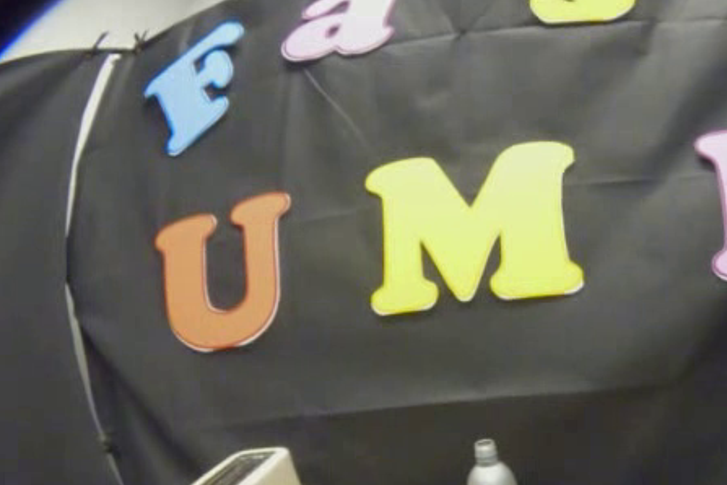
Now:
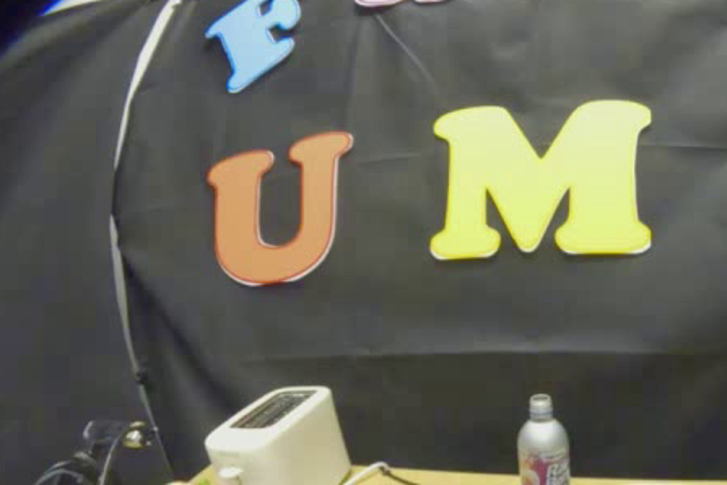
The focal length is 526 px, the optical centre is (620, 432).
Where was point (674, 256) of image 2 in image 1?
[607, 292]
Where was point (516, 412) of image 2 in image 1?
[464, 458]
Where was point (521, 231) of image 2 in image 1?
[457, 281]
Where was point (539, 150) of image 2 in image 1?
[467, 199]
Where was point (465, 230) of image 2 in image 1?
[404, 284]
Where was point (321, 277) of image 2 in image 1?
[270, 339]
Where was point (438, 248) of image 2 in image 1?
[379, 304]
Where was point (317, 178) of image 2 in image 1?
[259, 240]
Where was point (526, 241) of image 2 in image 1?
[462, 290]
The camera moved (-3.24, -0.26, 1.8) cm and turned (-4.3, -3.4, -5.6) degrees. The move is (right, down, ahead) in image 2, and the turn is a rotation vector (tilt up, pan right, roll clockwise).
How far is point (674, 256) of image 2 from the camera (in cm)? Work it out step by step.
Same point in image 1: (607, 292)
Lens distortion: too large to triangulate
Depth by eye: about 74.7 cm
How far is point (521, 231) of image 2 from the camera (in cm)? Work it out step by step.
Same point in image 1: (457, 281)
Lens distortion: too large to triangulate
Depth by eye: about 74.1 cm
